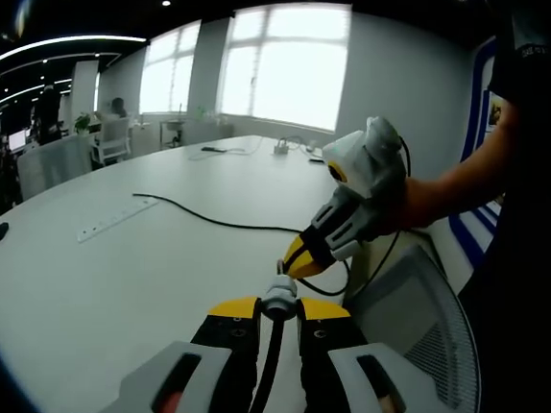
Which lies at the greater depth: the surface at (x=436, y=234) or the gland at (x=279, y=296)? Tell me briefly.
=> I think the surface at (x=436, y=234).
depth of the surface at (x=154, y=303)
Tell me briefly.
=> Around 27.2 centimeters.
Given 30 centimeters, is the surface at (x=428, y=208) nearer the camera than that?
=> Yes.
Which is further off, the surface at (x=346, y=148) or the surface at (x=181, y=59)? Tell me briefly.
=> The surface at (x=181, y=59) lies farther out.
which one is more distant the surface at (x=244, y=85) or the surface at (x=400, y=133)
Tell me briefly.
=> Farther: the surface at (x=244, y=85)
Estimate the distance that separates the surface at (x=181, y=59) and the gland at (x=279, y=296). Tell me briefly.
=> roughly 447.3 centimeters
